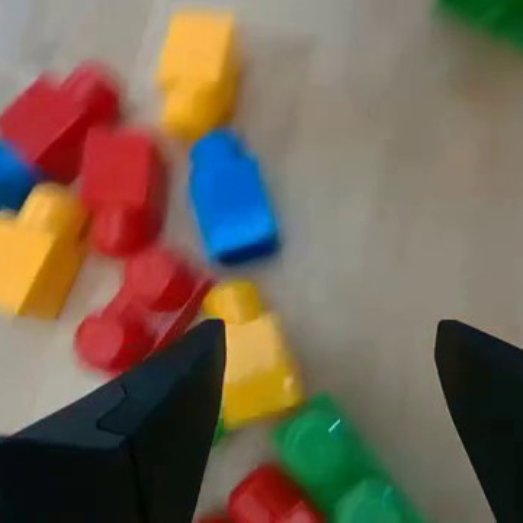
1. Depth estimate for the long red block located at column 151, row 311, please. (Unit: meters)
0.196 meters
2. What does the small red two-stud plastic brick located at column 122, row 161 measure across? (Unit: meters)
0.038 meters
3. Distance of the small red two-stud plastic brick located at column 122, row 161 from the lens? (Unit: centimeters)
20.9 centimeters
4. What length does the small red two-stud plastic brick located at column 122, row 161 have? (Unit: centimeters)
5.7 centimeters
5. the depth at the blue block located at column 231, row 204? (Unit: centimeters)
20.3 centimeters
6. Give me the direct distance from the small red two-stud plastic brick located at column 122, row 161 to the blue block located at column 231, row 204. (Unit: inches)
2.1 inches
